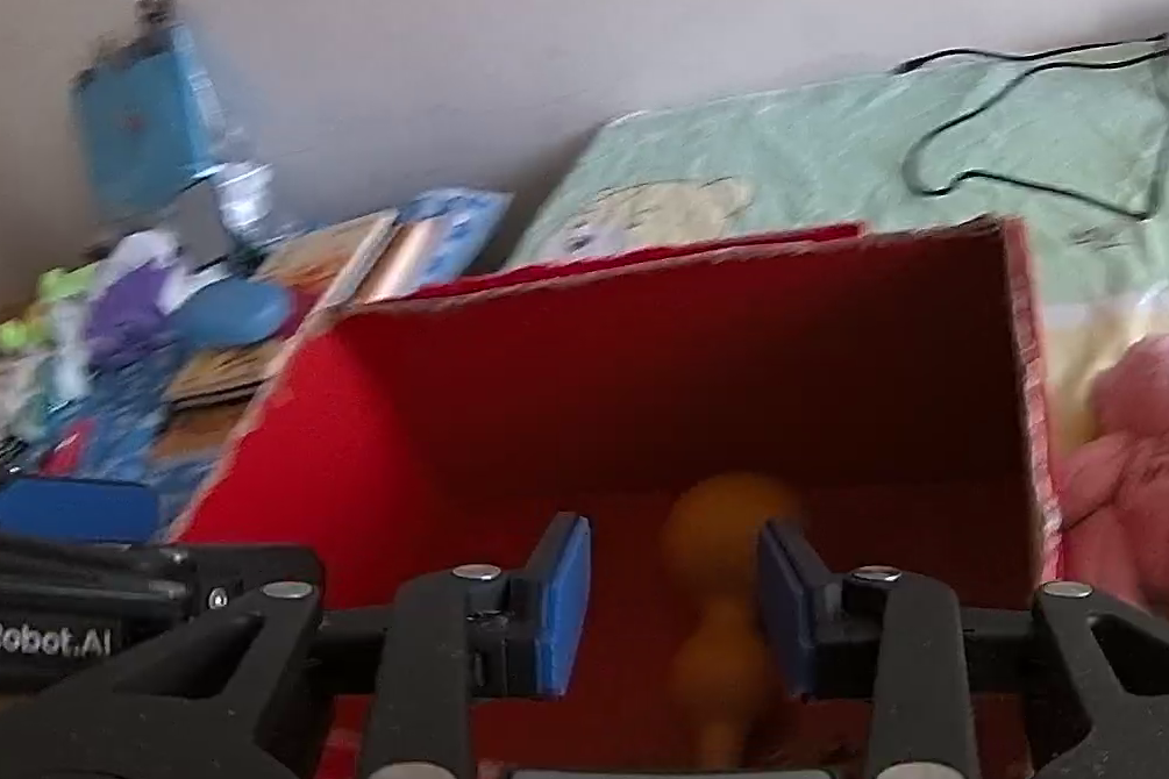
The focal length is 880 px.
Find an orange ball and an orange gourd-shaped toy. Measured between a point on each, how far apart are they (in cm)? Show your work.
Orange ball: at (713, 524), depth ≈ 30.6 cm
Orange gourd-shaped toy: at (726, 666), depth ≈ 28.0 cm
Gap across the image ≈ 4.5 cm
Depth gap = 30.6 − 28.0 = 2.6 cm
Distance = √(gap across the image² + depth gap²) = √(4.5² + 2.6²) = 5.2 cm
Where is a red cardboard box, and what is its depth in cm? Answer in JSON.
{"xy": [422, 436], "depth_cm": 40.8}
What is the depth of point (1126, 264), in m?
0.406
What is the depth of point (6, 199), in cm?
111.4
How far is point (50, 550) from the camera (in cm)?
11.5
